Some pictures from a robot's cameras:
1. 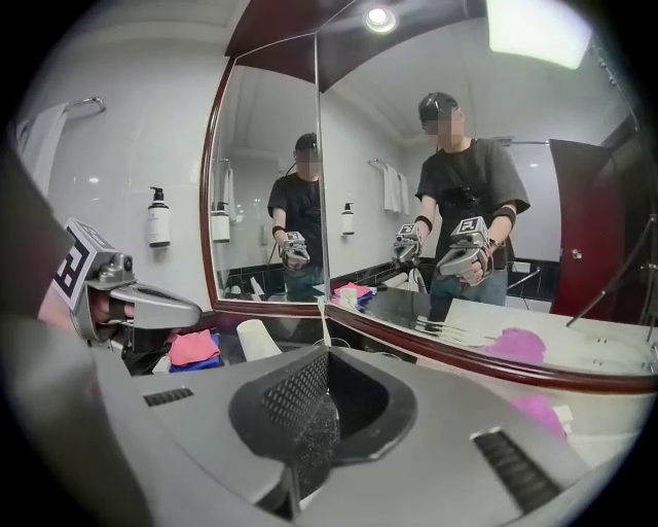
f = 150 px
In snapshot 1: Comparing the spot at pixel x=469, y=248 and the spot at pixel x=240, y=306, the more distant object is the spot at pixel x=240, y=306.
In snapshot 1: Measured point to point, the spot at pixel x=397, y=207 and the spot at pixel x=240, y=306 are 127.6 cm apart.
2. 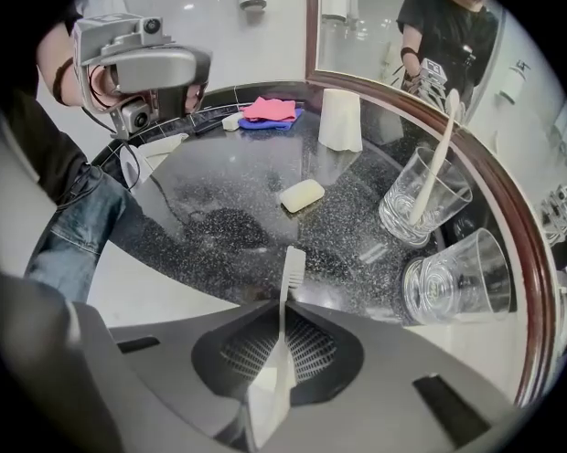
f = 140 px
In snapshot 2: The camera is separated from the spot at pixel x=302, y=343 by 8.0 cm.
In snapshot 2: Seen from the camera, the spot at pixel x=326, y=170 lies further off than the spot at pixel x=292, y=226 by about 4.9 cm.
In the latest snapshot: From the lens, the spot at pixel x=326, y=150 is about 24.4 cm away.
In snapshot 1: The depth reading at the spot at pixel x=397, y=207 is 118.0 cm.
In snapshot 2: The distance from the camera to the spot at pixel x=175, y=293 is 12.7 cm.
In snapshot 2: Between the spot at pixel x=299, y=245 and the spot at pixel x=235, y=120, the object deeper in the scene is the spot at pixel x=235, y=120.
